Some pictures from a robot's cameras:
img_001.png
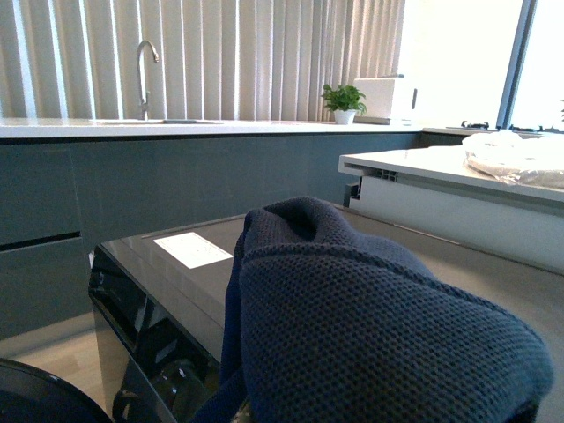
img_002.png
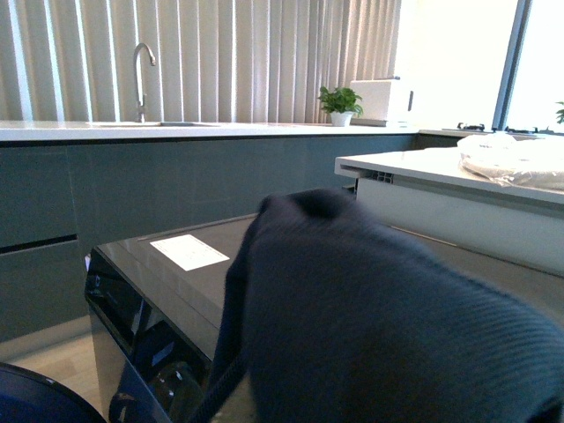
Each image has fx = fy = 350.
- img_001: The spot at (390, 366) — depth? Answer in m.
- Approximately 0.061 m
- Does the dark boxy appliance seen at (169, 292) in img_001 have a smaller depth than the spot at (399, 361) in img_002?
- No
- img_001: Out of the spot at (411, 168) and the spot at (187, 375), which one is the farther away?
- The spot at (411, 168)
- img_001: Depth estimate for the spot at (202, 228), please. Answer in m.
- Approximately 0.645 m
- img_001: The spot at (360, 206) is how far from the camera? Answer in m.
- Approximately 0.860 m
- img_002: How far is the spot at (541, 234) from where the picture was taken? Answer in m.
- Approximately 0.581 m
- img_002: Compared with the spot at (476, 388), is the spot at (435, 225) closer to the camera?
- No
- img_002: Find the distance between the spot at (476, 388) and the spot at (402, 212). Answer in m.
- Approximately 0.748 m
